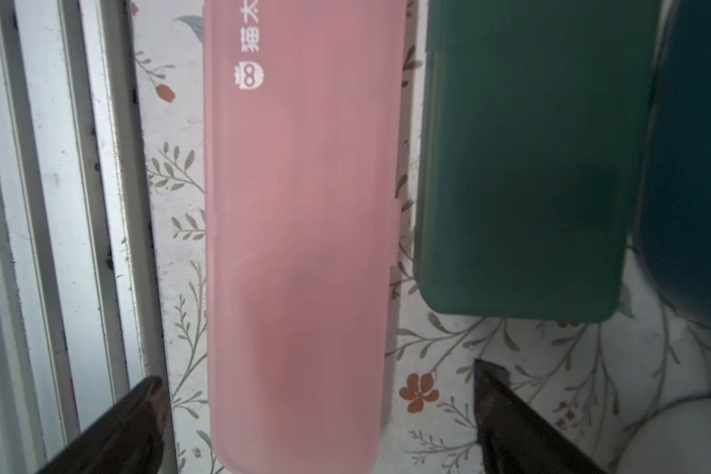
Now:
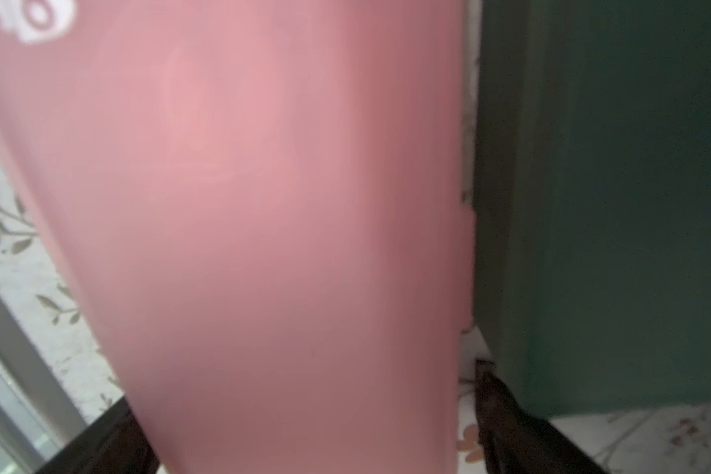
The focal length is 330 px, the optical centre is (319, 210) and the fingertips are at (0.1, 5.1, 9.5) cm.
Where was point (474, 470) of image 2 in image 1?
[415, 421]
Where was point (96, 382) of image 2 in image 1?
[181, 284]
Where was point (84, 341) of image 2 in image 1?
[186, 253]
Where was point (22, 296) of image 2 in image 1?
[164, 216]
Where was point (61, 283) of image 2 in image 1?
[190, 211]
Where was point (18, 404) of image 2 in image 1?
[128, 290]
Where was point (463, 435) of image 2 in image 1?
[406, 382]
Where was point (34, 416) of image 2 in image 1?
[133, 301]
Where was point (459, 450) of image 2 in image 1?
[401, 396]
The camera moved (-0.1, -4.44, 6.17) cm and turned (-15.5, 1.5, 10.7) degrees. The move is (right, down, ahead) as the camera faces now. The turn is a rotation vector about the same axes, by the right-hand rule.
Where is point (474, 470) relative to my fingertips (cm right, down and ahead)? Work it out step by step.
Same point in image 1: (415, 421)
Lens distortion: small
Corrected for the turn = (415, 421) rotated by (15.5, -1.5, -10.7) degrees = (421, 294)
Disparity in y = 294 − 470 = -176 px
Pixels from centre = 294 − 210 = 84 px
Depth = (focal length × move down − pixels from centre × move ahead) ÷ disparity = (330 × (-4.44) − 84 × 6.17) ÷ (-176) = (-1465.2 − 518.28) ÷ (-176) = -1983.48 ÷ (-176) = 11.3 cm
Right of the camera ≈ 5.3 cm
Down from the camera ≈ 8.3 cm
From the fingertips = (right, down, depth) − fingertips = (5.3, 8.3, 11.3) − (0.1, 5.1, 9.5) = (5.2, 3.2, 1.8) cm
Is that point where the fingertips would close? no
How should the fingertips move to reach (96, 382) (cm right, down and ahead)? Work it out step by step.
Same point in image 1: (181, 284)
Lens distortion: small
Corrected for the turn = (181, 284) rotated by (15.5, -1.5, -10.7) degrees = (183, 219)
Disparity in y = 219 − 382 = -163 px
Pixels from centre = 219 − 210 = 9 px
Depth = (focal length × move down − pixels from centre × move ahead) ÷ disparity = (330 × (-4.44) − 9 × 6.17) ÷ (-163) = (-1465.2 − 55.53) ÷ (-163) = -1520.73 ÷ (-163) = 9.3 cm
Right of the camera ≈ -6.3 cm
Down from the camera ≈ 4.6 cm
From the fingertips = (right, down, depth) − fingertips = (-6.3, 4.6, 9.3) − (0.1, 5.1, 9.5) = (-6.4, -0.5, -0.2) cm
Is that point where the fingertips would close? no
